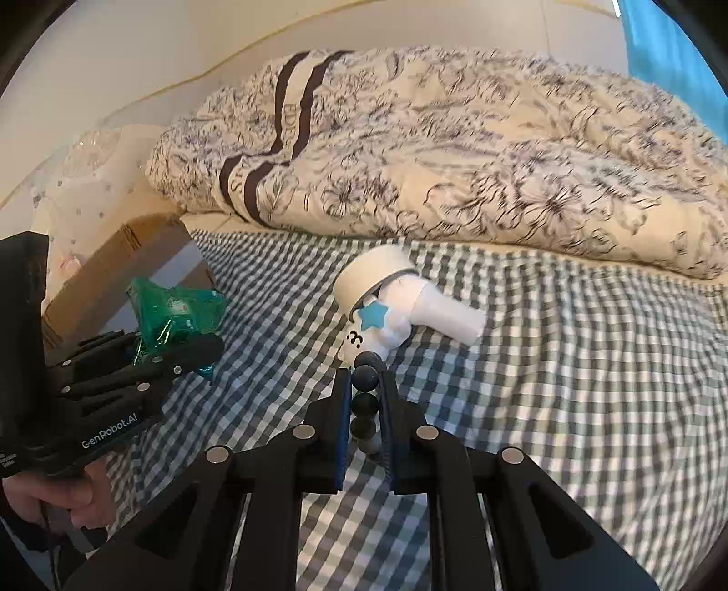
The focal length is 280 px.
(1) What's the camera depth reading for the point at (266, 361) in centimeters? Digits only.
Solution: 27.0
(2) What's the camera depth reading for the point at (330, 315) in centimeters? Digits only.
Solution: 30.0
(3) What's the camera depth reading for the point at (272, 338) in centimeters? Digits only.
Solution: 29.2
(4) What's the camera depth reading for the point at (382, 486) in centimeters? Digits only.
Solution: 16.7
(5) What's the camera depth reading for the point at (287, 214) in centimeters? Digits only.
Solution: 40.6
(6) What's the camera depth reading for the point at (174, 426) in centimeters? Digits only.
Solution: 22.6
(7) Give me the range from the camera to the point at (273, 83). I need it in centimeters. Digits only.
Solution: 54.0
